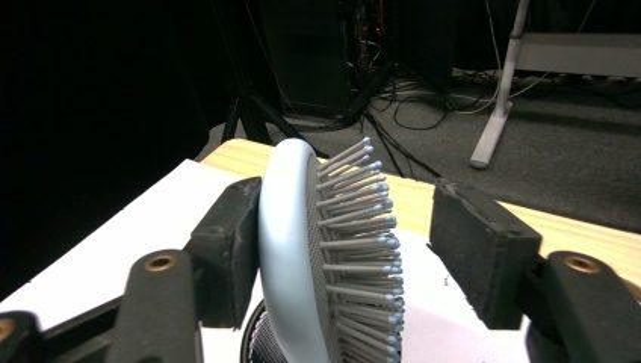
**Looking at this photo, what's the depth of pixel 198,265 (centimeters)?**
7 centimeters

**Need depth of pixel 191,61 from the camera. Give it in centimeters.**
136 centimeters

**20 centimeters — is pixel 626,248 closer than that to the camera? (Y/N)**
N

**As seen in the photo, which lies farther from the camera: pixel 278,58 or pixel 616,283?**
Pixel 278,58

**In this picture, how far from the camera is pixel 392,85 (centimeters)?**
189 centimeters

